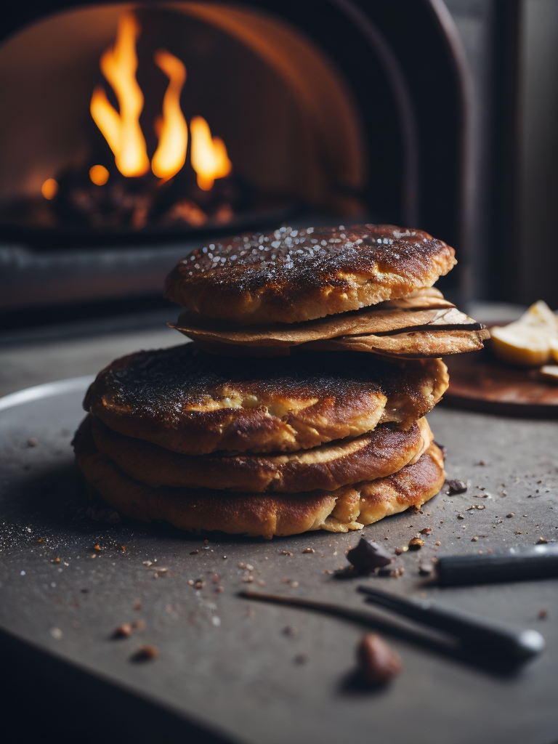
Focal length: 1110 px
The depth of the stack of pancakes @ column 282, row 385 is 15.2 inches.
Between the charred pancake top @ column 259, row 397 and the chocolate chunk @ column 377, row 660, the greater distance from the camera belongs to the charred pancake top.
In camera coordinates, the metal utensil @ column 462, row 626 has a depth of 12.0 inches.
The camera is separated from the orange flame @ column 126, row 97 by 37.9 inches.
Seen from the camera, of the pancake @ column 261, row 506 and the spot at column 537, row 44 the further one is the spot at column 537, row 44.
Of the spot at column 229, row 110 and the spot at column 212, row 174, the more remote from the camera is the spot at column 229, row 110.
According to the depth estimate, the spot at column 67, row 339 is 30.4 inches from the camera.
